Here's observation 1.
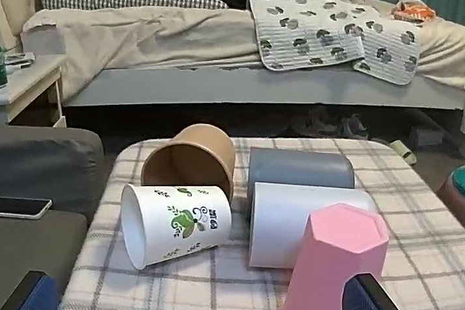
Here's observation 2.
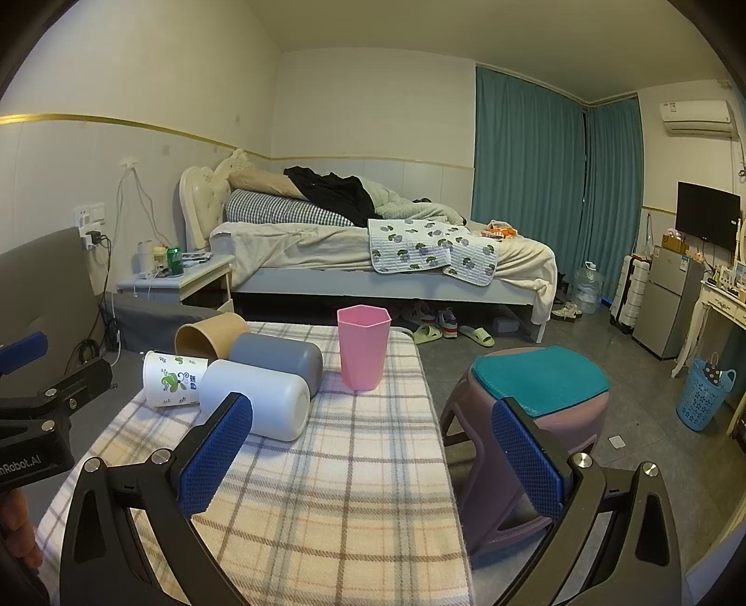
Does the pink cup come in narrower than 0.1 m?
yes

